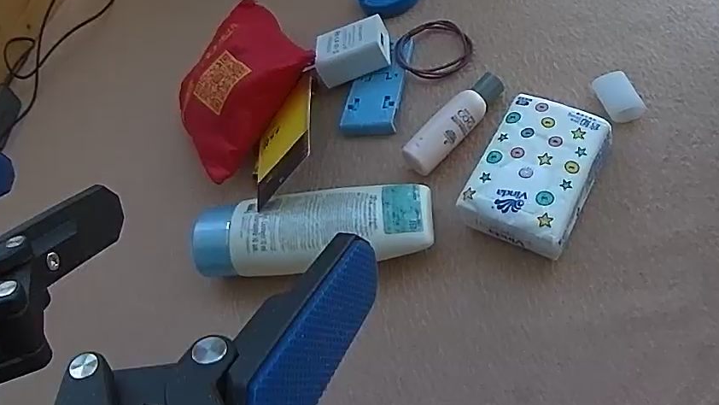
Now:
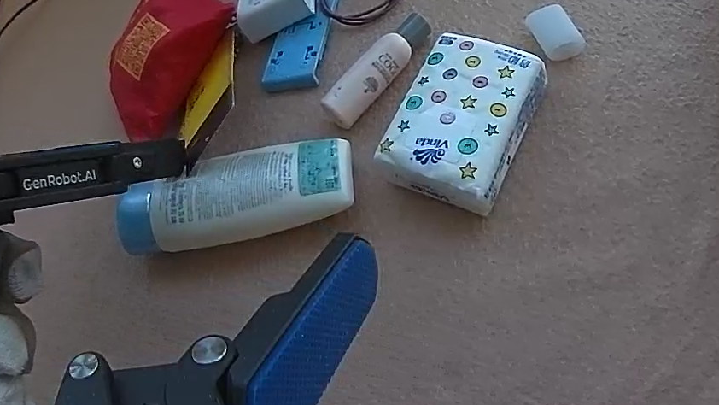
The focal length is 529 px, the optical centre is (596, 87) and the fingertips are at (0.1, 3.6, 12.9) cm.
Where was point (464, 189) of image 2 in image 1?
[540, 236]
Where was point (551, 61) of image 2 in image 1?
[615, 123]
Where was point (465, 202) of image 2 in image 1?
[539, 247]
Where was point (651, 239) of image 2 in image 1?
[702, 285]
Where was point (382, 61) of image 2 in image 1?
[460, 115]
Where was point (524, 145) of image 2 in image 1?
[591, 199]
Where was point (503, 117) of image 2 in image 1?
[576, 174]
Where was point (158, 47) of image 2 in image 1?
[239, 86]
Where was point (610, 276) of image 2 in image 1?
[664, 316]
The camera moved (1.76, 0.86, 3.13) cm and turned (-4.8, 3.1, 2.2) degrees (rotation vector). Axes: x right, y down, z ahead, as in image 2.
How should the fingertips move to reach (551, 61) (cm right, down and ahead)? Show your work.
Match in image 1: (615, 123)
Lens distortion: small
With the camera's turn undone = (615, 123) rotated by (4.8, -3.1, -2.2) degrees = (587, 78)
Disparity in x = 587 - 551 = 36 px
Pixels from centre = 587 - 596 = -9 px
Depth = (focal length * move right - pixels from centre * move ahead) / disparity = (529 * 1.76 - (-9) * 3.13) / 36 = (931.04 - (-28.17)) / 36 = 959.21 / 36 = 26.6 cm
Right of the camera = (x - centre x) * depth / focal length = (551 - 596) * 26.6 / 529 = -2.3 cm
Down from the camera = (y - centre y) * depth / focal length = (61 - 87) * 26.6 / 529 = -1.3 cm
Offset = (right, down, depth) - fingertips = (-2.3, -1.3, 26.6) - (0.1, 3.6, 12.9) = (-2.4, -4.9, 13.7) cm
Between the fingers? no
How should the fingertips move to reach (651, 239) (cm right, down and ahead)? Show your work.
Match in image 1: (702, 285)
Lens distortion: too large to triangulate
Depth: about 21.8 cm
Right of the camera: about 2.4 cm
Down from the camera: about 6.5 cm
Offset = (right, down, depth) - fingertips = (2.4, 6.5, 21.8) - (0.1, 3.6, 12.9) = (2.3, 2.9, 8.9) cm
Between the fingers? no
